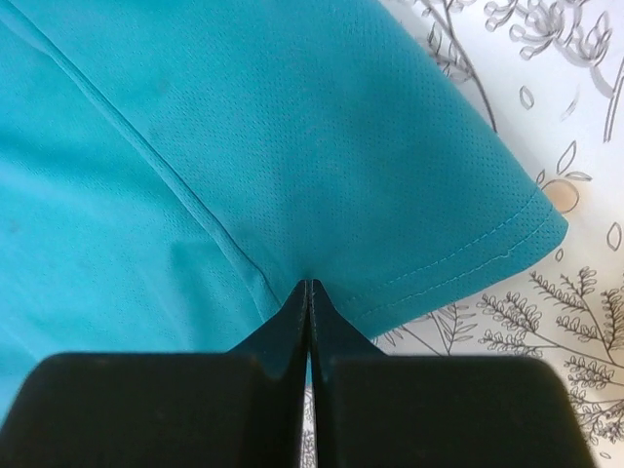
Q1. Along the approach axis only, how far from the fingertips to the teal cloth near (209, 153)?
A1. 3.5cm

Q2. Is the teal cloth on the gripper's right or left side?
A2. left

